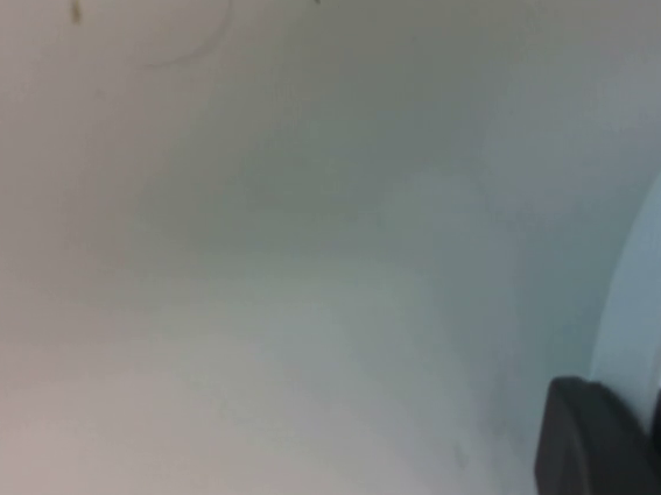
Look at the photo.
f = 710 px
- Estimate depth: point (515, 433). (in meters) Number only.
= 0.165
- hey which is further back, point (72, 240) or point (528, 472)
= point (528, 472)
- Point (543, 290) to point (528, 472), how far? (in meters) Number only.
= 0.043
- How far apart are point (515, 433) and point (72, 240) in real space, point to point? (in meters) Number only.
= 0.107
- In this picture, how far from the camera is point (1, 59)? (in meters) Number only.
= 0.141
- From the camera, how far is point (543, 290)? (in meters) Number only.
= 0.169
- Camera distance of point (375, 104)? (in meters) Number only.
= 0.159
